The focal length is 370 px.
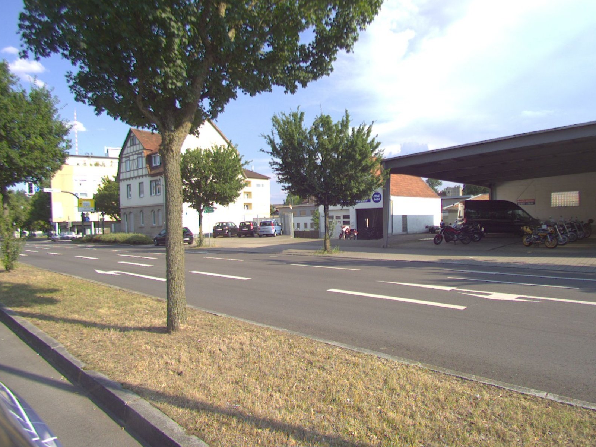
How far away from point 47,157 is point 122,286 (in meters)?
4.86

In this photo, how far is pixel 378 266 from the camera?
13.3 metres

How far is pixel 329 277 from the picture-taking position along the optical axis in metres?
10.6

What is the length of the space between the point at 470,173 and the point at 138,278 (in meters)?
21.9

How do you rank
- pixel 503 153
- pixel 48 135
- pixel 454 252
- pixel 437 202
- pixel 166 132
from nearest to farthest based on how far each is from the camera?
pixel 166 132 < pixel 48 135 < pixel 454 252 < pixel 503 153 < pixel 437 202

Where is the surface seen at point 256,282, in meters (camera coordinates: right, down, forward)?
(-1.08, 1.53, 9.97)

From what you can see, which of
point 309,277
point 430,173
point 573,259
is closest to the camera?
point 309,277

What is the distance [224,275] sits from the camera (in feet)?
38.7

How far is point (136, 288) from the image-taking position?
924 centimetres

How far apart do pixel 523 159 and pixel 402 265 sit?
441 inches

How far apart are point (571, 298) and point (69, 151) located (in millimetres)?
14958

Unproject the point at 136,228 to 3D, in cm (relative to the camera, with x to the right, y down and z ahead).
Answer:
(-1743, 54, 4118)

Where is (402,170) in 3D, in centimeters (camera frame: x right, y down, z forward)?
(625, -307, 2188)

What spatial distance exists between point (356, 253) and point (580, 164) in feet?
56.9

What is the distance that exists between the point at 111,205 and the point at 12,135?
4458 cm

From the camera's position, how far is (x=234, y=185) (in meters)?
26.5

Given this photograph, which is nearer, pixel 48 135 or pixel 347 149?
pixel 48 135

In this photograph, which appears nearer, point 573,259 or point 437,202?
point 573,259

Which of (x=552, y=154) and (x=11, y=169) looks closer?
(x=11, y=169)

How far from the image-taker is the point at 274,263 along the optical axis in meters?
15.5

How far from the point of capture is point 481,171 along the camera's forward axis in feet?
79.9

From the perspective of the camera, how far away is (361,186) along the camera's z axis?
18.0 meters

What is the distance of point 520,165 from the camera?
22.8m
